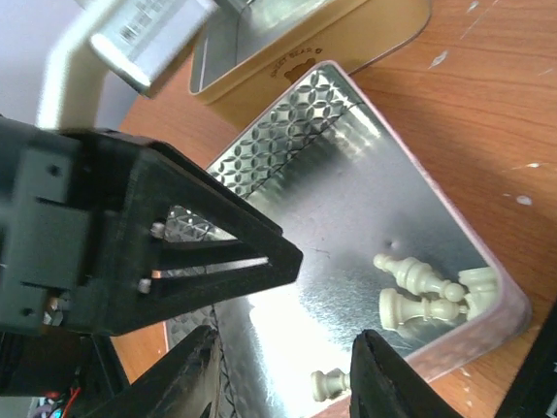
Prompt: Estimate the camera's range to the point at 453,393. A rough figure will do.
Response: 0.16 meters

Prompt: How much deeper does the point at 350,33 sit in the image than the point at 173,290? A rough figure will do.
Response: 0.10 meters

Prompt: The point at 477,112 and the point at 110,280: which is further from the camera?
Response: The point at 477,112

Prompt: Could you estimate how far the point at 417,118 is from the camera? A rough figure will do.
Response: 0.23 meters

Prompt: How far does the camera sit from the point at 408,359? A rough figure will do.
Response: 0.13 meters

